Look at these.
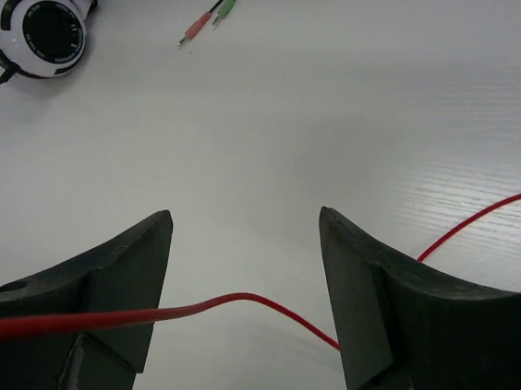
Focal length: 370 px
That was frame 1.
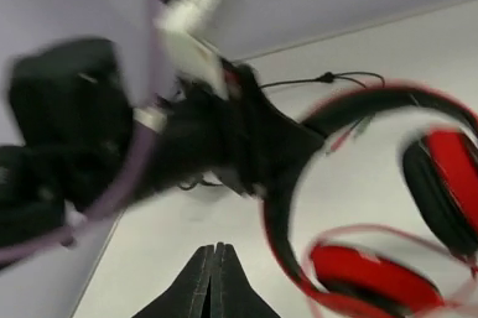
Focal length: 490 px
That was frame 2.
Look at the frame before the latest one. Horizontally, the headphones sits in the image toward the left.
